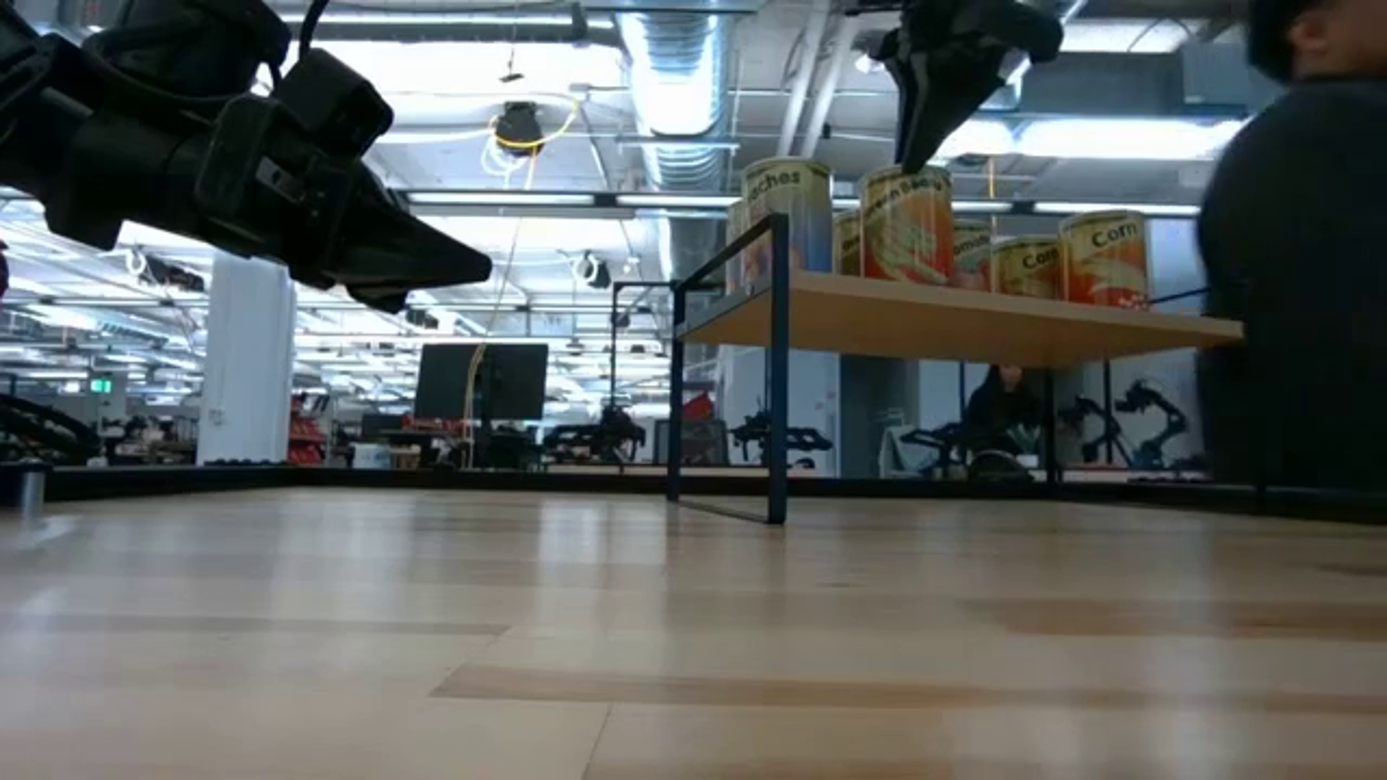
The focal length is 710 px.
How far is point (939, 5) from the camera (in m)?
0.441
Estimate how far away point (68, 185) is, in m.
0.353
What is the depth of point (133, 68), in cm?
34.8
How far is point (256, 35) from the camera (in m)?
0.382
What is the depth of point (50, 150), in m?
0.361
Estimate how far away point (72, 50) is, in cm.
34.7
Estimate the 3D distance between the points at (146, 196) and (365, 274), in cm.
11.3
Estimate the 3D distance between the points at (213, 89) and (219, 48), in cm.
2.1
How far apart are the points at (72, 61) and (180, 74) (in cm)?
5.0
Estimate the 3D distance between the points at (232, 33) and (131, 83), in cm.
5.6
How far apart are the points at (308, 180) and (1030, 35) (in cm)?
38.7
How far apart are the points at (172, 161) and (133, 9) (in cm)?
8.4
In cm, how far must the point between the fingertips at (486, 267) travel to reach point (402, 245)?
4.3
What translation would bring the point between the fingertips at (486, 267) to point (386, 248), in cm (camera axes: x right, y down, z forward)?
-4.7, -0.7, -1.6
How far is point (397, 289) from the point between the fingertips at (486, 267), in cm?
5.4
